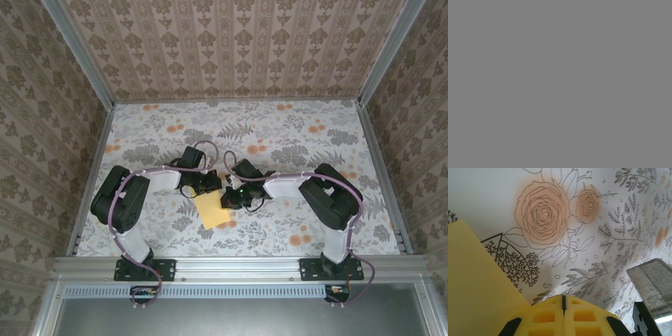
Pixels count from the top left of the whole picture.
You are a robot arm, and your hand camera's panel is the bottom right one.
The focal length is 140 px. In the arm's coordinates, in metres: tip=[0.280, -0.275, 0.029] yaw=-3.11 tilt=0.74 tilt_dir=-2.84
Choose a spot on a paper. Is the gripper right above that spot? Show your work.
Paper: at (476, 284)
Going straight down, the gripper lands at: (551, 293)
Gap right in the image ≈ -0.047 m
Gap up in the image ≈ 0.027 m
Image right, in the arm's axes = (cos(yaw), sin(yaw)) = (cos(-3.11), sin(-3.11)) = (-1.000, -0.032)
Image up, in the arm's axes = (-sin(yaw), cos(yaw)) = (0.032, -1.000)
Move = gap right × image right + gap up × image up = -0.047 × (-1.000, -0.032) + 0.027 × (0.032, -1.000) = (0.048, -0.025) m
Target = tip + move = (0.280, -0.275) + (0.048, -0.025) = (0.328, -0.300) m
Length of the move = √(0.048² + (-0.025)²) = 0.054 m
Lined up (within 0.02 m)? 0.054 ≥ 0.02, so no
